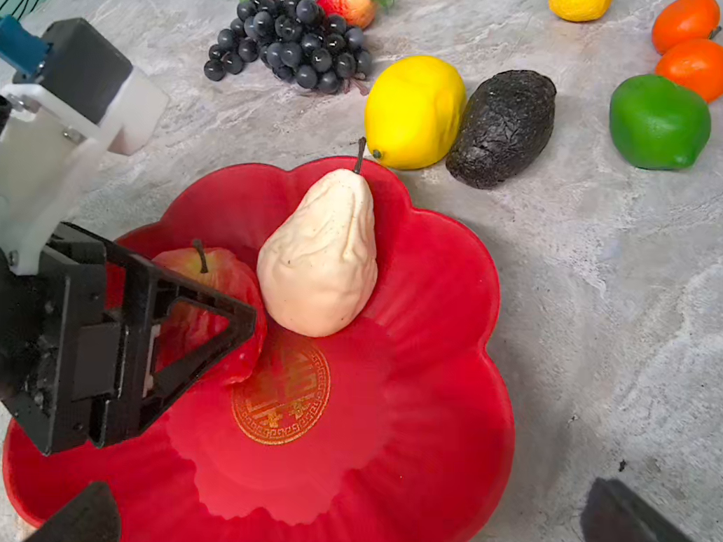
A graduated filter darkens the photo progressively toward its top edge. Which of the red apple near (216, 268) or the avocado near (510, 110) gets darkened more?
the avocado
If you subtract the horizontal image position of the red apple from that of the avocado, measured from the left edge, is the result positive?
yes
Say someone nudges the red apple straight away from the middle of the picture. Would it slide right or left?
left
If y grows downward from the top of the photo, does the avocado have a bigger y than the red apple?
no
